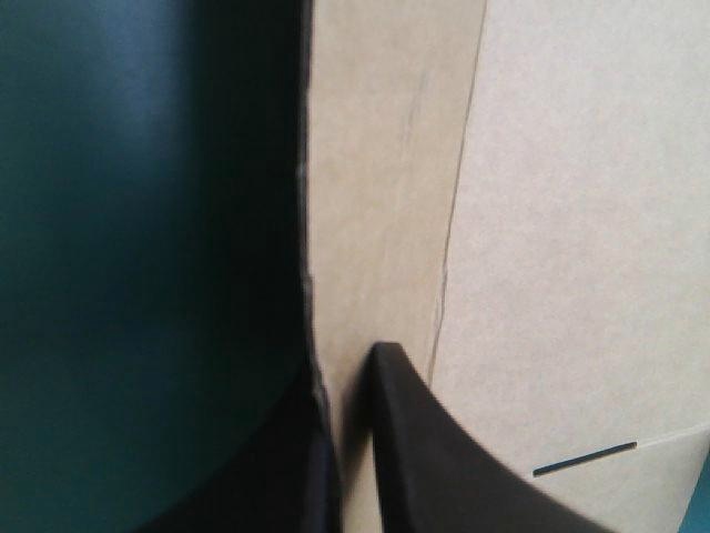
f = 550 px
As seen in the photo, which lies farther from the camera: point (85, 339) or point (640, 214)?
point (640, 214)
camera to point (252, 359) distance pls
about 15.2 cm
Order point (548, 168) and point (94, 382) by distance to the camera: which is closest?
point (94, 382)
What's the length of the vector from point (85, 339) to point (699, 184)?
about 20.7 cm
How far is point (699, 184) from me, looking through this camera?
about 20.2 cm
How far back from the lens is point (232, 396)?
about 15.4 cm
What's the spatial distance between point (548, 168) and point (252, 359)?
about 10.2 cm
